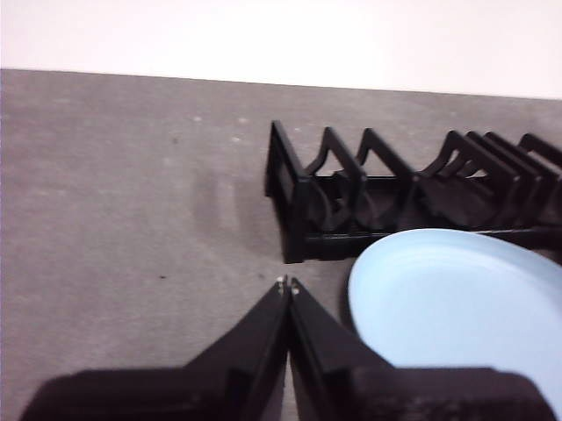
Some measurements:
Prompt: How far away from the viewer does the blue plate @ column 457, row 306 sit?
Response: 31 cm

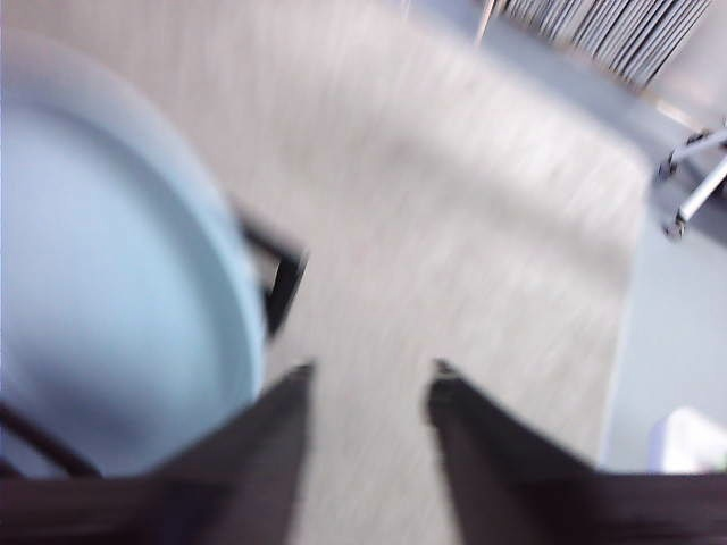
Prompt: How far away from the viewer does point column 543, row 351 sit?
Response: 45 cm

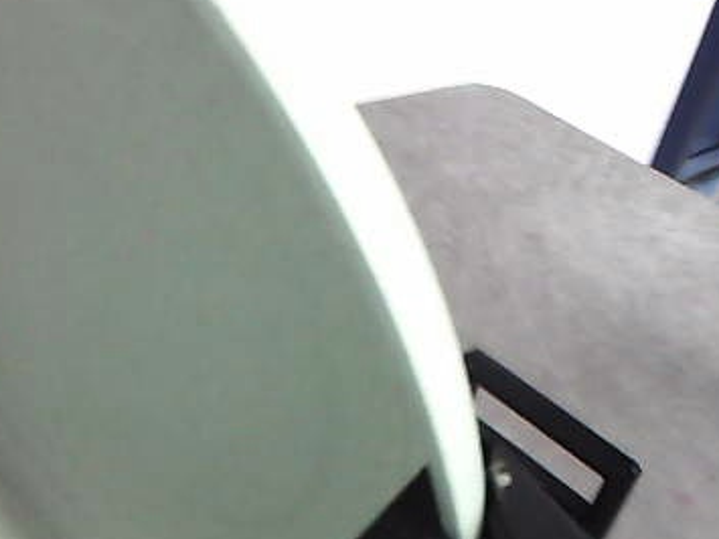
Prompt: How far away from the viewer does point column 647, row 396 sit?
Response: 65 cm

